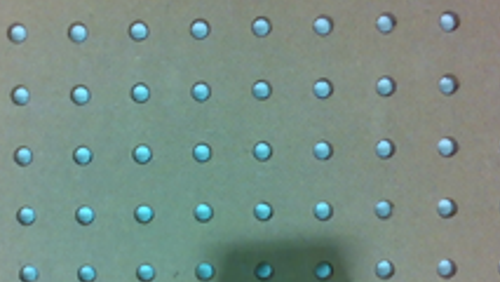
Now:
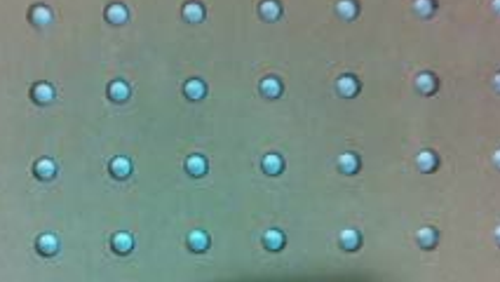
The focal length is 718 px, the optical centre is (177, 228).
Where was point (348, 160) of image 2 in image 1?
[322, 148]
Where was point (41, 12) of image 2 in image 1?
[78, 30]
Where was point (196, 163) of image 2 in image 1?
[202, 150]
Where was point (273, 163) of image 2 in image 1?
[263, 150]
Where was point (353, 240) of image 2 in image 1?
[325, 211]
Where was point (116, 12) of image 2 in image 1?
[138, 29]
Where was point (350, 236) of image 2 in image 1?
[324, 208]
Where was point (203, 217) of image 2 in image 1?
[207, 193]
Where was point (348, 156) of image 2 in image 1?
[322, 144]
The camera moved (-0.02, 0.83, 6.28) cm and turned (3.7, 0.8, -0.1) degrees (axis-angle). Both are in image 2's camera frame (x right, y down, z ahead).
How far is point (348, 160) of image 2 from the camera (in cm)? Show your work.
Same point in image 1: (322, 148)
Lens distortion: small
Without the rotation = (322, 148) rotated by (-3.7, -0.8, 0.1) degrees = (311, 195)
Parallax in x = 311 - 348 = -37 px
Pixels from centre = 311 - 177 = 134 px
Depth = (focal length · move right - pixels from centre · move ahead) / parallax = (718 · (-0.02) - 134 · 6.28) / (-37) = (-14.36 - 841.52) / (-37) = -855.88 / (-37) = 23.1 cm
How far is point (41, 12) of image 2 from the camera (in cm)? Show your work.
Same point in image 1: (78, 30)
Lens distortion: small
Without the rotation = (78, 30) rotated by (-3.7, -0.8, 0.1) degrees = (70, 79)
Parallax in y = 79 - 12 = 67 px
Pixels from centre = 79 - 228 = -149 px
Depth = (focal length · move down - pixels from centre · move ahead) / parallax = (718 · 0.83 - (-149) · 6.28) / 67 = (595.94 - (-935.72)) / 67 = 1531.66 / 67 = 22.9 cm
